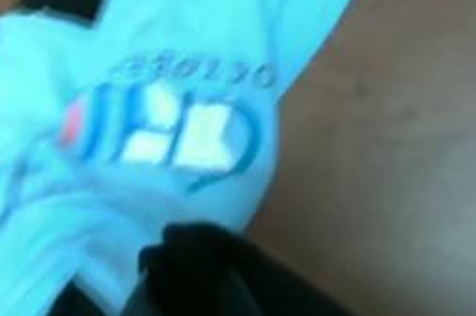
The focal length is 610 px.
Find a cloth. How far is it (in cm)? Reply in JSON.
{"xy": [117, 143], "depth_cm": 39.8}
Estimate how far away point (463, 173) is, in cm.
37.5
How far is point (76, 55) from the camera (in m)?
0.420
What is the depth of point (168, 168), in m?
0.389
